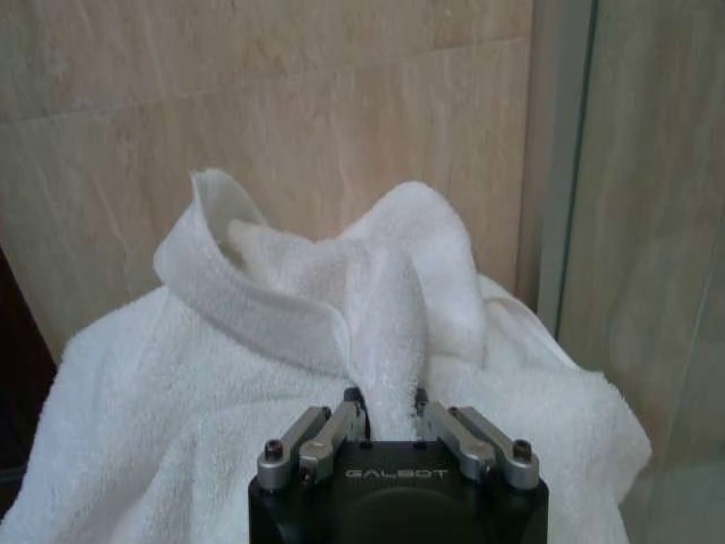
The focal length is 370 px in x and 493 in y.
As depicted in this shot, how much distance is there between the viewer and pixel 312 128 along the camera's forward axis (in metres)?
0.323

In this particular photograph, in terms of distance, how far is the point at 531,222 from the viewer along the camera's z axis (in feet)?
1.155

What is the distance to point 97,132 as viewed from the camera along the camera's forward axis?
0.310 m

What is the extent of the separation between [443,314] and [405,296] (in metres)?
0.044

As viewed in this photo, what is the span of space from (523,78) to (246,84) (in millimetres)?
238

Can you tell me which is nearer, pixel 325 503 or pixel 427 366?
pixel 325 503

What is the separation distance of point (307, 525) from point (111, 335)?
0.186m

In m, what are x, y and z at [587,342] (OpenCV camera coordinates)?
(0.247, 0.058, 0.402)

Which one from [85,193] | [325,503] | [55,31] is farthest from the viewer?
[85,193]

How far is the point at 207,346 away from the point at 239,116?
0.166 meters

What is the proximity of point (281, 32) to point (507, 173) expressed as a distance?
222 mm

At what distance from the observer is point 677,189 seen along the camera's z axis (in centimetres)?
37.1

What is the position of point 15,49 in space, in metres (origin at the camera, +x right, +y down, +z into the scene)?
(-0.264, -0.127, 0.287)

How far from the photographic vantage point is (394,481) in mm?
126

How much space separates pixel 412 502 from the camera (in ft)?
0.379

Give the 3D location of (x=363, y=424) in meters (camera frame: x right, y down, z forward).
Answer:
(0.001, 0.054, 0.175)

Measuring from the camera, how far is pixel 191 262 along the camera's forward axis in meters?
0.217

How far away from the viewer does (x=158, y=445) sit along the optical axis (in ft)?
0.635

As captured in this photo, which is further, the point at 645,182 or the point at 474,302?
the point at 645,182

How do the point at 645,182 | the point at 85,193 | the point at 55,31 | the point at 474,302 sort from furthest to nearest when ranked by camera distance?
the point at 645,182 > the point at 85,193 > the point at 55,31 > the point at 474,302

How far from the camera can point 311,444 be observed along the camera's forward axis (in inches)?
5.27

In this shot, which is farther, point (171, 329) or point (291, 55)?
point (291, 55)

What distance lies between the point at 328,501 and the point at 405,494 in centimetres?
2.5
